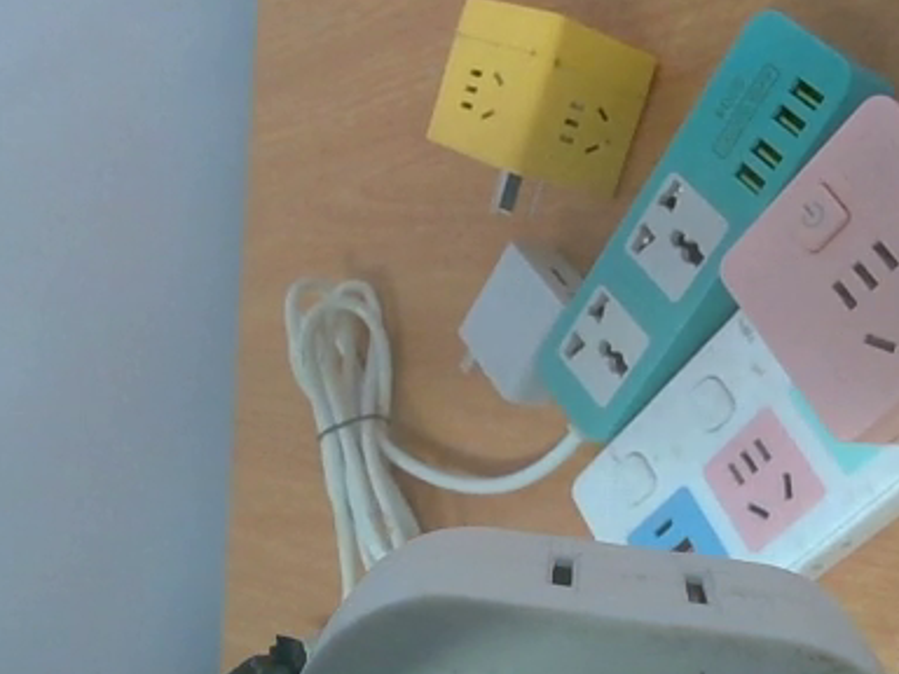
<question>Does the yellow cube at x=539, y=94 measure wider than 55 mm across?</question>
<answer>Yep.</answer>
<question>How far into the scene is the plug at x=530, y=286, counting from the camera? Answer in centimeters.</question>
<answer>Roughly 37.1 cm from the viewpoint.</answer>
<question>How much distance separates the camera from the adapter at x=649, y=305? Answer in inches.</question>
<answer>The adapter at x=649, y=305 sits about 12.8 in away.</answer>
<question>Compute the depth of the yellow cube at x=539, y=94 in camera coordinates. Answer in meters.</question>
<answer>Looks like 0.330 m.</answer>
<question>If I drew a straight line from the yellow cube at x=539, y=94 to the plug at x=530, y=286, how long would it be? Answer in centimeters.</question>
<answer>I'd say 7.7 cm.</answer>
